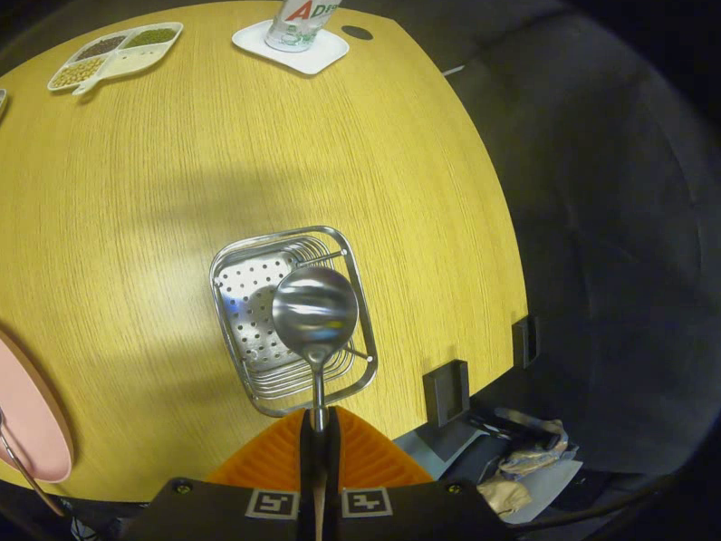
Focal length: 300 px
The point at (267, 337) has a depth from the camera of 0.21 m.
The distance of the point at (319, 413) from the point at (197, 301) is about 0.16 m.
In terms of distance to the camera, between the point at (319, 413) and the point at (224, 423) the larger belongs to the point at (224, 423).
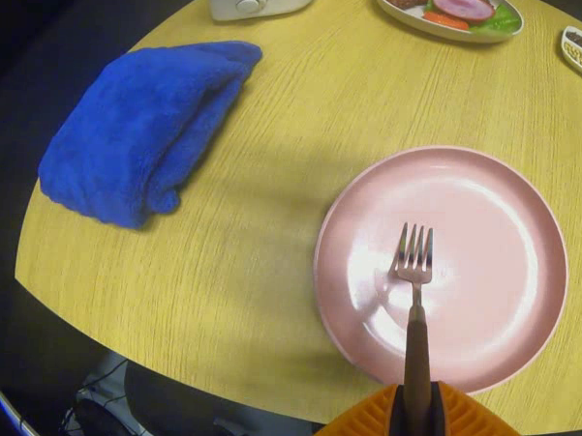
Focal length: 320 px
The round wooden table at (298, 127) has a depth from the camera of 0.28 m.
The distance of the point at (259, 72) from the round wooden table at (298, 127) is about 0.10 m.
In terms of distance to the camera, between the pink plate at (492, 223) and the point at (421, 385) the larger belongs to the pink plate at (492, 223).
